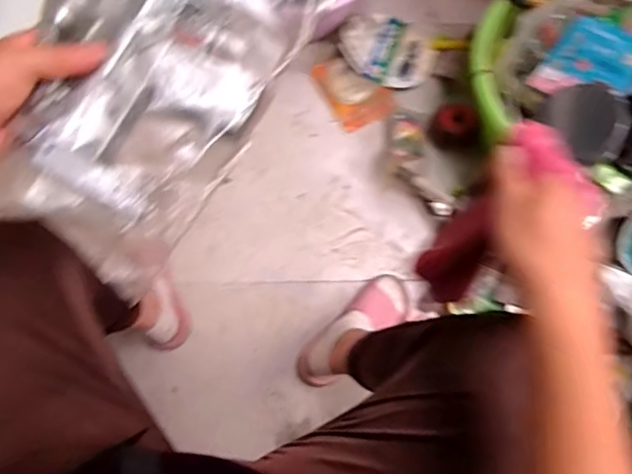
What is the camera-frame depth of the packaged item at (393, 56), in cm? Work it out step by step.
Opposite edges: (339, 51), (437, 51)
True size across the view ≈ 21.3 cm
Size in pixels = 437 - 339 = 98 px
Focal length ≈ 520 px
Distance = focal length * true size / size in pixels = 520 * 21.3 / 98 = 113.0 cm
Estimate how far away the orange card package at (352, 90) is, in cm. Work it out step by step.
Opposite edges: (334, 58), (372, 122)
True size across the view ≈ 16.1 cm
Size in pixels = sqrt((372 - 334)^2 + (122 - 58)^2) = 74 px
Distance = focal length * true size / size in pixels = 520 * 16.1 / 74 = 113.1 cm
